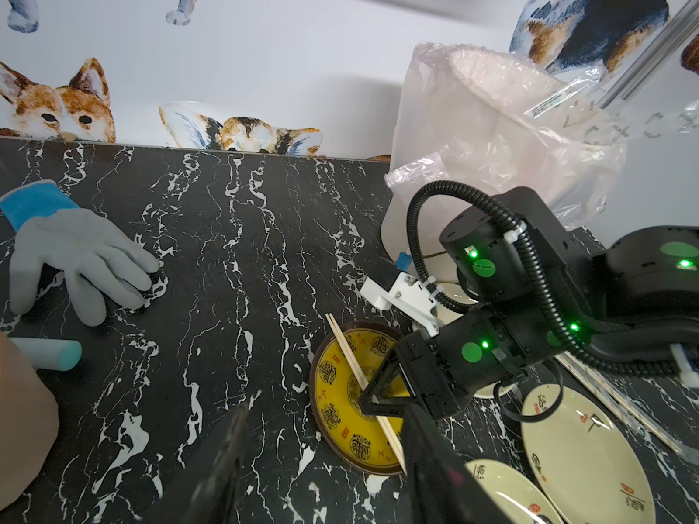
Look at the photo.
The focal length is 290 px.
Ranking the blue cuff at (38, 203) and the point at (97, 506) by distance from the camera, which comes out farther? The blue cuff at (38, 203).
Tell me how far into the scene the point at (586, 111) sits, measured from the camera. 35.3 centimeters.
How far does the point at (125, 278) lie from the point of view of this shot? 31.1 centimeters.
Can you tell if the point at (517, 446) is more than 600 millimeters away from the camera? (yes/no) No.
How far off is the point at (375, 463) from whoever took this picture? 29.4 centimeters.
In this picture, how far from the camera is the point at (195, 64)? 42.7 centimeters.
